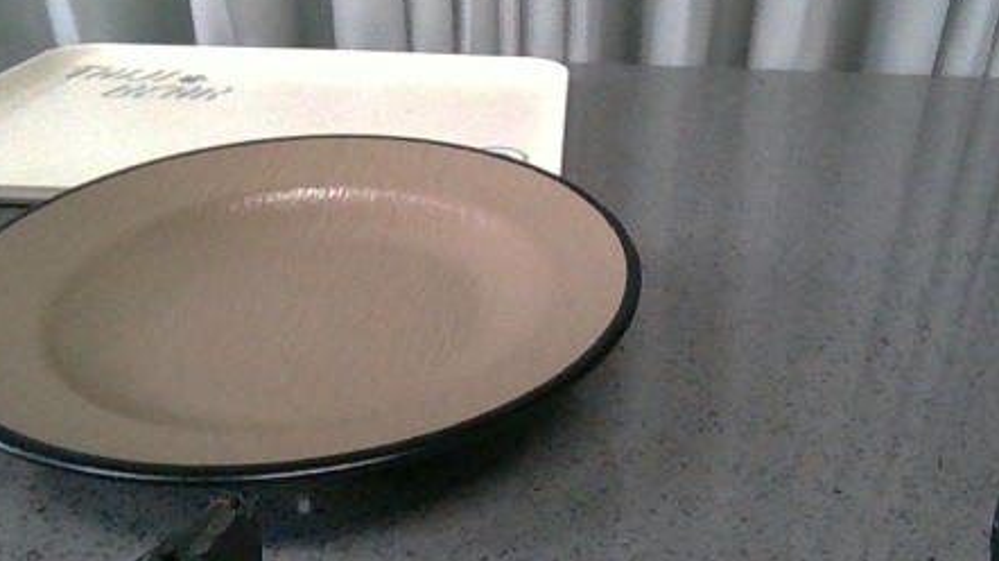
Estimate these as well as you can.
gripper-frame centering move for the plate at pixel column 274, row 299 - 10.7 centimetres to the left, then 9.4 centimetres down
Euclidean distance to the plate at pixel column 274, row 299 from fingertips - 26.3 centimetres
